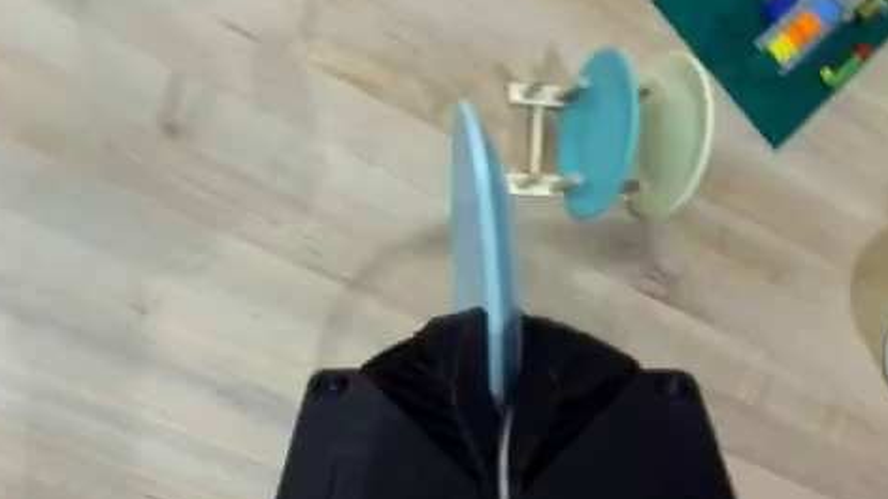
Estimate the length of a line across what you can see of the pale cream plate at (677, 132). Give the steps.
Real span ≈ 10.9 cm
Edge pixels: (666, 218), (682, 53)
Span in pixels = sqrt((682 - 666)^2 + (218 - 53)^2) = 166 px
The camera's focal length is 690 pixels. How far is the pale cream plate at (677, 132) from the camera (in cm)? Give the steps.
Distance from the camera = focal length * real span / span in pixels = 690 * 10.9 / 166 = 45.3 cm
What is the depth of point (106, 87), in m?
0.480
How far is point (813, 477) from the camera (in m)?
0.589
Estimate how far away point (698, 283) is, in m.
0.561
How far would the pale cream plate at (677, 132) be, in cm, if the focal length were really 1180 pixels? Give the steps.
Distance from the camera = focal length * real span / span in pixels = 1180 * 10.9 / 166 = 77.5 cm
